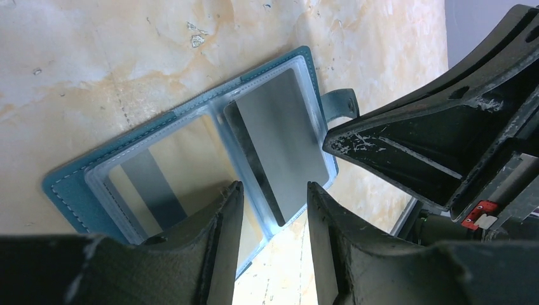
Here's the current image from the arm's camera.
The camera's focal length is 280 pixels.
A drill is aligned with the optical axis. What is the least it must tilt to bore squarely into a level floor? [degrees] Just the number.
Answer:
43
